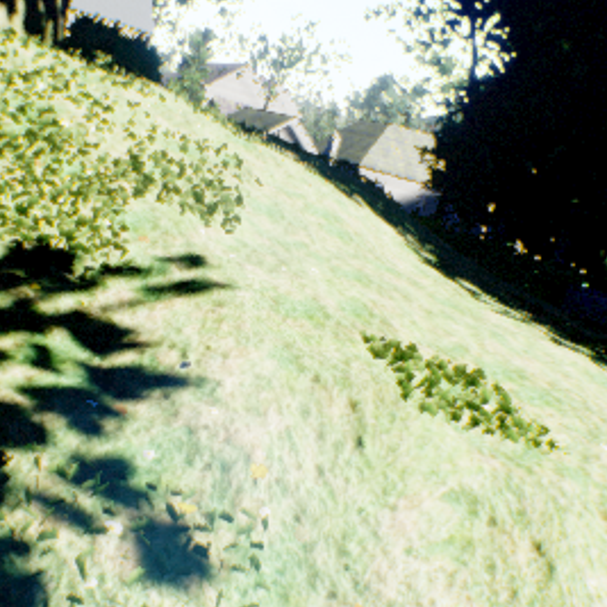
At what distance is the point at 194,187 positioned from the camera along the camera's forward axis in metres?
8.27

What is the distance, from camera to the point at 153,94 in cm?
1106

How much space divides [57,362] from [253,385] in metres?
1.34

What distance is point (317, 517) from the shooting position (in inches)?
164

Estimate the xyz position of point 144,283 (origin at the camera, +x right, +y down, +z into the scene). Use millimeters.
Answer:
(-1336, -160, 5985)

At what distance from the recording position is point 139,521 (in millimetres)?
3517

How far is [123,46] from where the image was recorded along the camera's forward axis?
16816 millimetres

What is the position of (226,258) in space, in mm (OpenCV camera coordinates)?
(-754, -420, 6914)

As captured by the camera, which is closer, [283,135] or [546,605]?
[546,605]

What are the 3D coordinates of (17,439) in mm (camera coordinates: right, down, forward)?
(-1574, 752, 3871)

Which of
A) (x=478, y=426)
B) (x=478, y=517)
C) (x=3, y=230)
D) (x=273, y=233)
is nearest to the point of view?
(x=478, y=517)

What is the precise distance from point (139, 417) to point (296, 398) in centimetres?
101

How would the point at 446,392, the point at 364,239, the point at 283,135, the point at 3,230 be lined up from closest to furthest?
the point at 446,392, the point at 3,230, the point at 364,239, the point at 283,135

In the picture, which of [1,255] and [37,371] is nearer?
[37,371]

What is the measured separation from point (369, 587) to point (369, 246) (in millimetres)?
6763

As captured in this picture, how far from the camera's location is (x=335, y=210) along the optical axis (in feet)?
35.2

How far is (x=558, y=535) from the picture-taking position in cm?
437

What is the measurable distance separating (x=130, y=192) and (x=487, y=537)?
4.98 meters

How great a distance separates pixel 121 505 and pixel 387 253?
728 cm

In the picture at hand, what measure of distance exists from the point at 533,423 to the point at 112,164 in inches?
196

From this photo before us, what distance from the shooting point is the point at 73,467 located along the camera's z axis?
3681 mm

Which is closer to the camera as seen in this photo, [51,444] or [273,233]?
[51,444]

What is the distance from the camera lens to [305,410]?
4.65 metres
